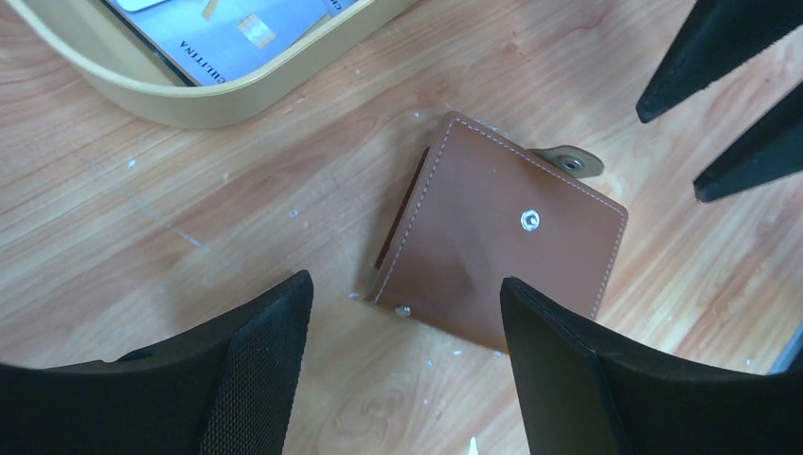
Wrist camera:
> pointing line of jaws within 0.64 inches of the card holder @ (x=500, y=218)
Write 1 for yes and 0 for no.
0
> Do I correct left or right to get aligned with the tan oval dish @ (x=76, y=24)?
left
> If the end effector travels 2 inches straight along where it's pointed, does it stop short of the card holder? Write 1 for yes and 0 for no.
0
